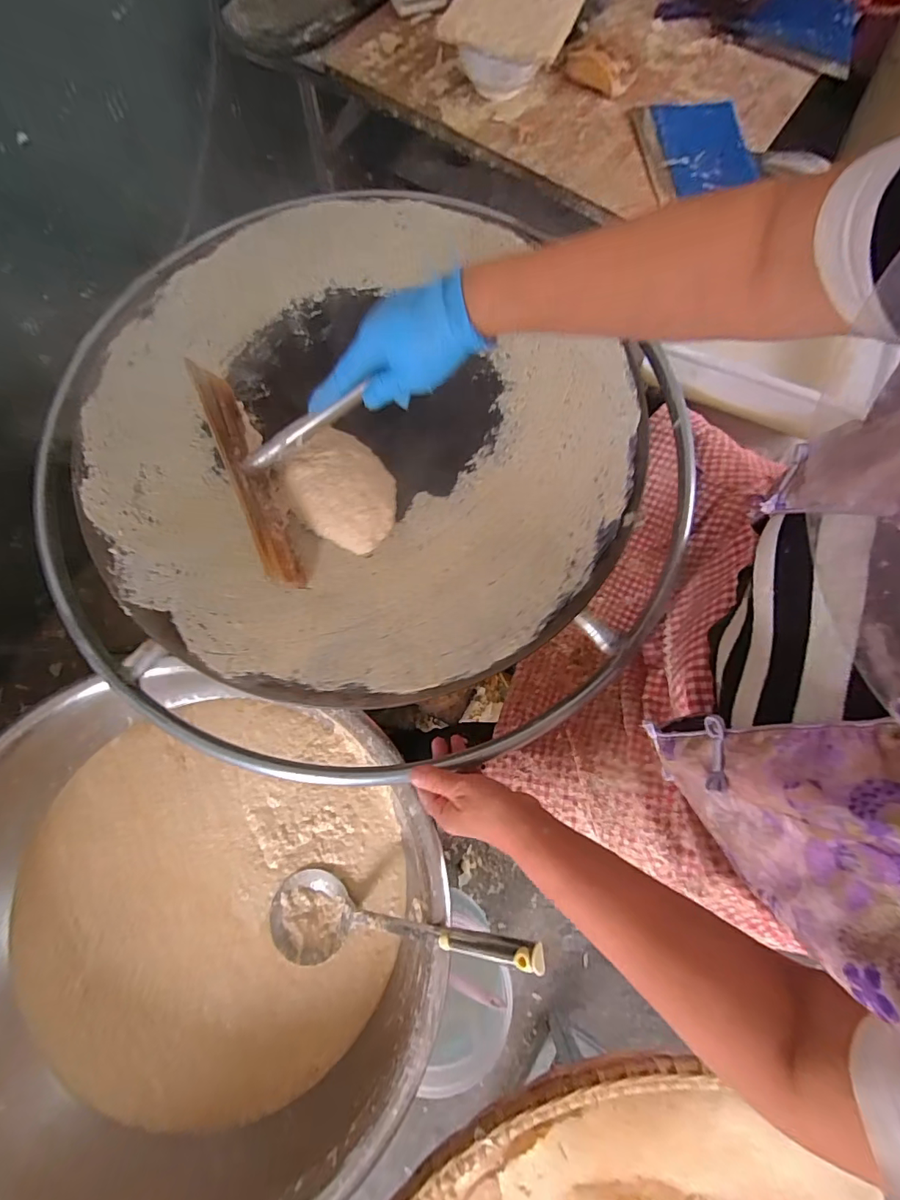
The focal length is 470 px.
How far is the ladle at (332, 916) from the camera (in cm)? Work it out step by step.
Endpoints: (269, 930), (542, 944)
True size ≈ 31.5 cm
Apparent size = sqrt((542 - 269)^2 + (944 - 930)^2) = 273 px
Distance = focal length * true size / apparent size = 470 * 31.5 / 273 = 54.2 cm
